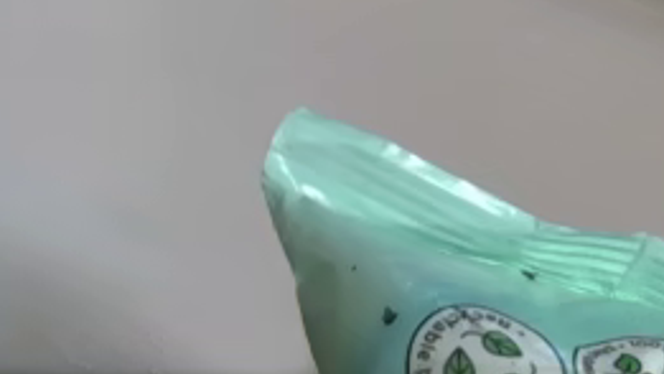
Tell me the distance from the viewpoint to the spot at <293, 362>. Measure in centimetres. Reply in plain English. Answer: The range from the camera to the spot at <293, 362> is 62.9 centimetres.
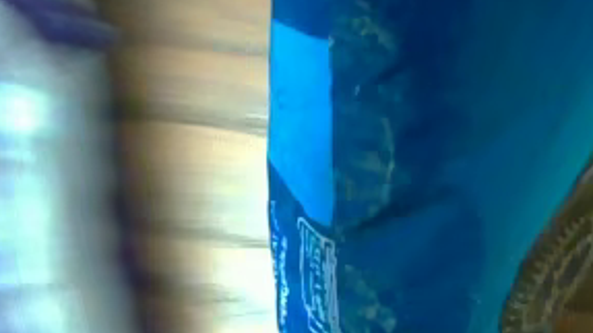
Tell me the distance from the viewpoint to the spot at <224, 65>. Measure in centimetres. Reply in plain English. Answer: The range from the camera to the spot at <224, 65> is 12.7 centimetres.
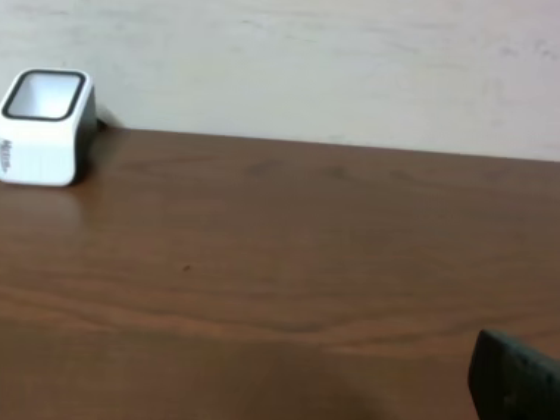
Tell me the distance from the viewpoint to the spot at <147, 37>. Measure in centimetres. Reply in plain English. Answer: The range from the camera to the spot at <147, 37> is 53.5 centimetres.
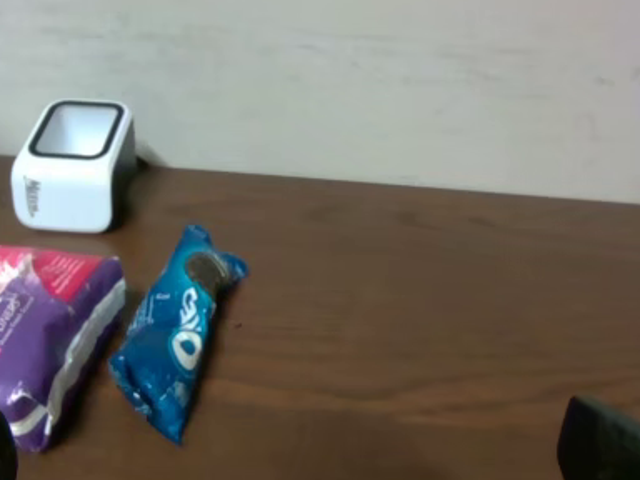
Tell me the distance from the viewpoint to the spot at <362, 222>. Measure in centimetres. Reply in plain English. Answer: The range from the camera to the spot at <362, 222> is 52.8 centimetres.
